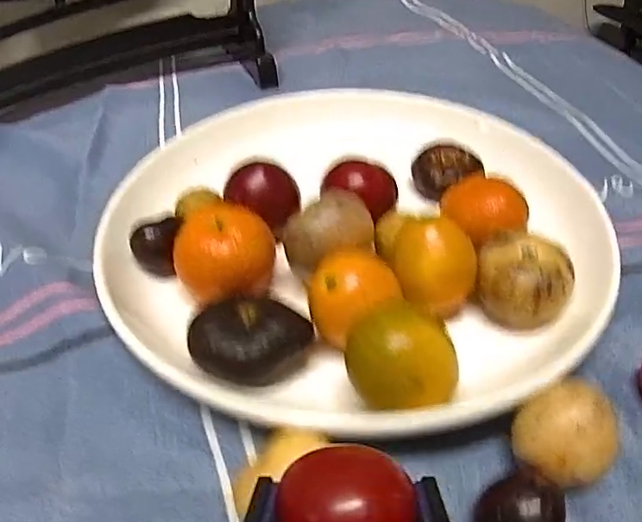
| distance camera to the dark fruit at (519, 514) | 14.5 cm. |
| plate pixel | (590, 292) |
